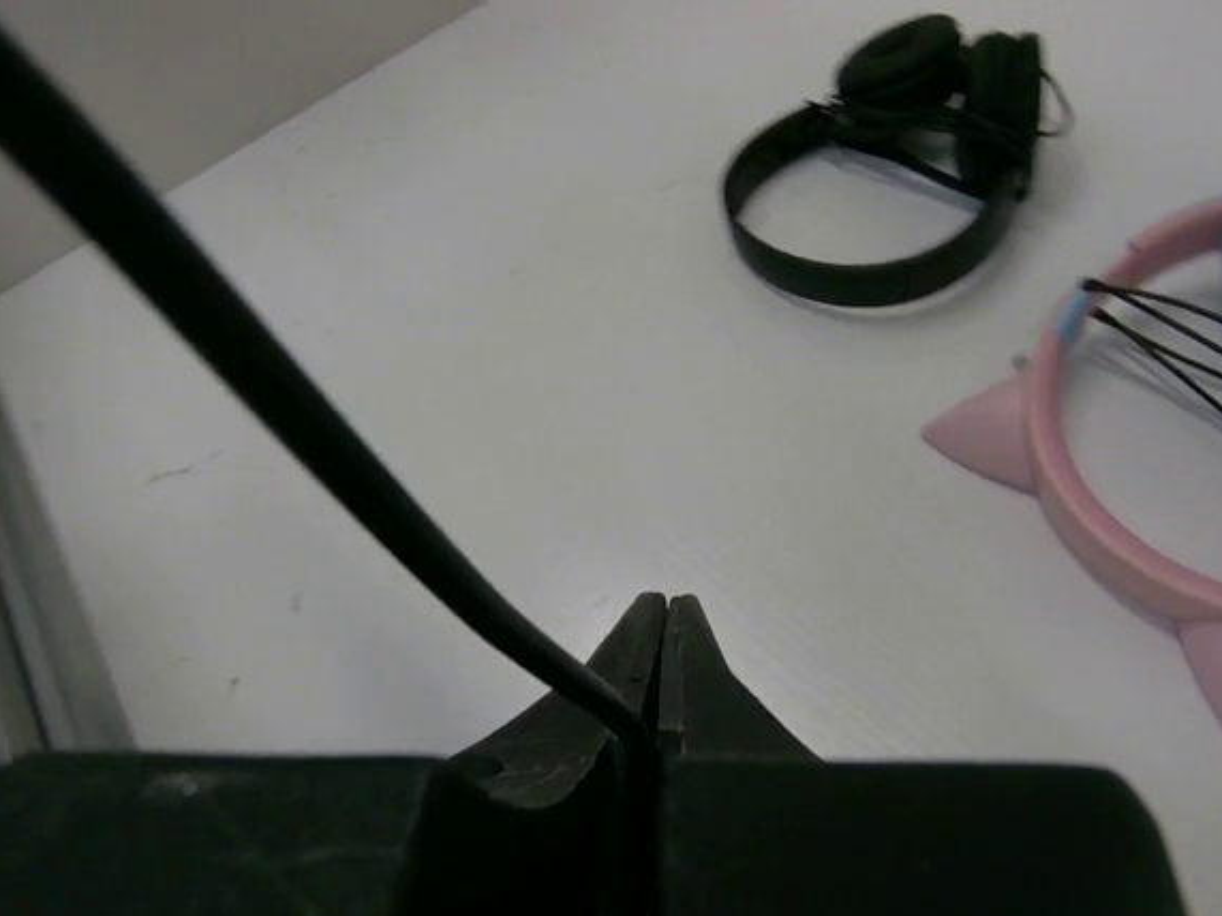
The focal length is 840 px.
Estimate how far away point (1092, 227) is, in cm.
39.8
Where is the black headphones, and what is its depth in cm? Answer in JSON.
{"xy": [902, 80], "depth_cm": 41.6}
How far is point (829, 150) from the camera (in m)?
0.468
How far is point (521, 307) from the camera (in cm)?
44.7
